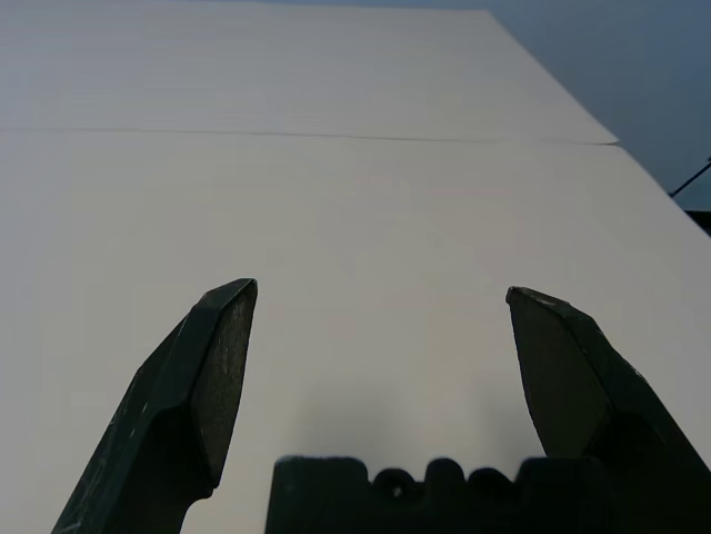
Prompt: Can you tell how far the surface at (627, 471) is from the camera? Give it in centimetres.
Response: roughly 7.9 cm

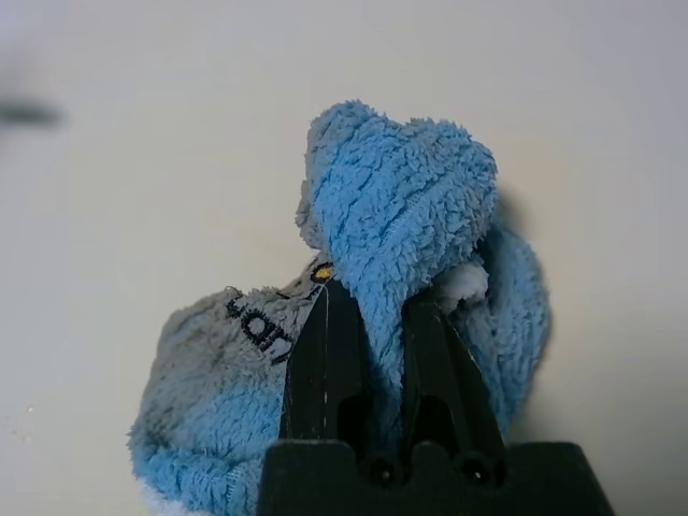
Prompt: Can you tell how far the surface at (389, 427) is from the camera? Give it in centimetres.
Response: roughly 9.7 cm

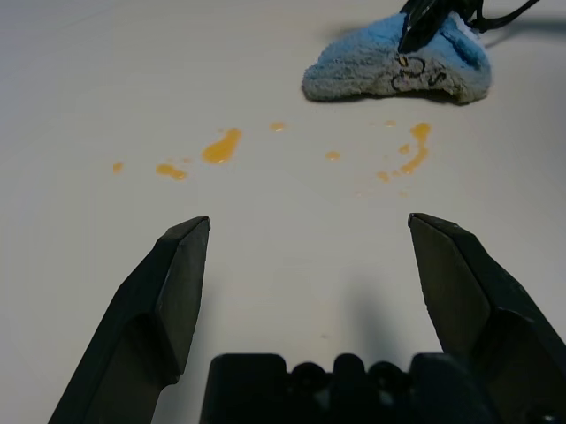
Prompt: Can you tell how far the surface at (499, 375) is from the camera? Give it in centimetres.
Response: roughly 8.0 cm

